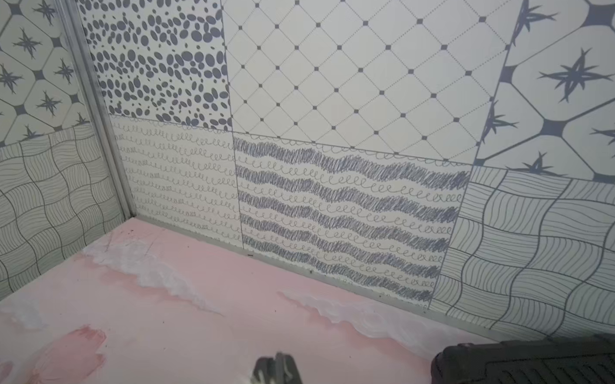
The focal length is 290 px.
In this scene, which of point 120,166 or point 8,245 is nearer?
point 8,245

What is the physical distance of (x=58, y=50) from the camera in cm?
59.8

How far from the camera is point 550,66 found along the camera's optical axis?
0.387 metres

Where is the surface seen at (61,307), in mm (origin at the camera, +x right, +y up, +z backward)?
(-481, -210, -504)

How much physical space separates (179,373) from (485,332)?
20.60 inches

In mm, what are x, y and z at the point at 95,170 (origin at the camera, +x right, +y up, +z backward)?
(-567, 53, -715)

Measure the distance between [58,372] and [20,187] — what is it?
393 mm

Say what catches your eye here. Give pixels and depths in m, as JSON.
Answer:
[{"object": "pink bench", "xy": [218, 313], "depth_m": 0.521}]

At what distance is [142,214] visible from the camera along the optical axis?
813 millimetres

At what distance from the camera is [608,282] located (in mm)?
460

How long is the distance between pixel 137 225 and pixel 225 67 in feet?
1.600

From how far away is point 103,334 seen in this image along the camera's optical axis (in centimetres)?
46.4

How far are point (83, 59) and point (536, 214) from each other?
921mm

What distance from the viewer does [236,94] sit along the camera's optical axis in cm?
54.4

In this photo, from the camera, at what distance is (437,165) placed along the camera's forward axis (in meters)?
0.471

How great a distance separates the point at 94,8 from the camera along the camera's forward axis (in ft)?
1.918

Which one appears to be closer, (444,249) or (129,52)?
(444,249)

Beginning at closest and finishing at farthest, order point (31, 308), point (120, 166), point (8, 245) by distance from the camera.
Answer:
point (31, 308) < point (8, 245) < point (120, 166)
